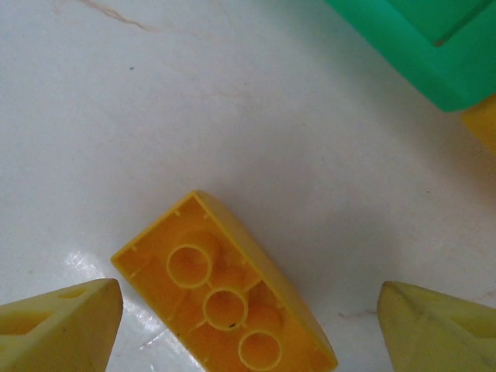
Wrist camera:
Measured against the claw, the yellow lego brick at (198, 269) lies left.
